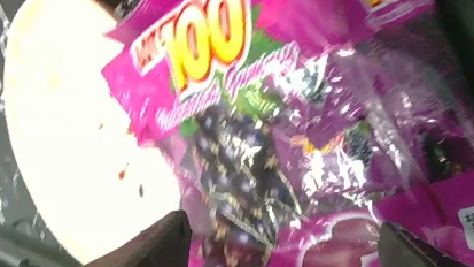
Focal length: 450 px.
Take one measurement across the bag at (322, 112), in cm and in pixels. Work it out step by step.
True size ≈ 11.6 cm
Opposite edges: (175, 171), (456, 59)
Size in pixels = sqrt((456 - 175)^2 + (171 - 59)^2) = 302 px
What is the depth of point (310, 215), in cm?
15.7
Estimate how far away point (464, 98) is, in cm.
14.5
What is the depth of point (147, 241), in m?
0.120
